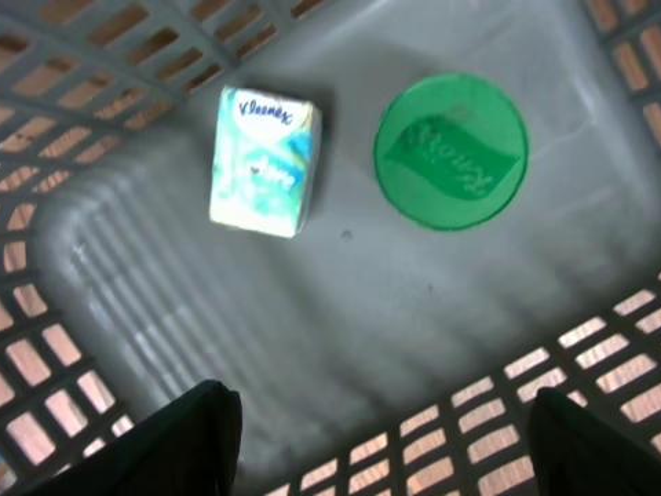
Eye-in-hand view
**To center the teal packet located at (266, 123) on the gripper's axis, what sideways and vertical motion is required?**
You'd move 6.1 cm left and 2.8 cm up.

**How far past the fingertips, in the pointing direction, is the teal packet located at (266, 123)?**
17.3 cm.

